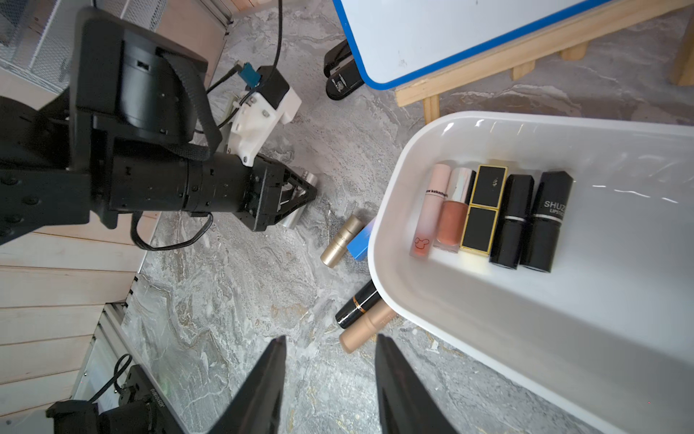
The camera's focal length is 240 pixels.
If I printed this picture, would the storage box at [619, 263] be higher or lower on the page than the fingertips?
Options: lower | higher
higher

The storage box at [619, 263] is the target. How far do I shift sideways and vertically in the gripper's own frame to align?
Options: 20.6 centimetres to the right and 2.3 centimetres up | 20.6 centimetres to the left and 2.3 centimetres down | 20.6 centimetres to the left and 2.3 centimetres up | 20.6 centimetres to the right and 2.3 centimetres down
20.6 centimetres to the right and 2.3 centimetres down

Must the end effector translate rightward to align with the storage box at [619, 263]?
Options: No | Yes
Yes

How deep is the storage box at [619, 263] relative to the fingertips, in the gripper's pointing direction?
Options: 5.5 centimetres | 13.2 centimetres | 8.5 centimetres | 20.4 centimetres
8.5 centimetres

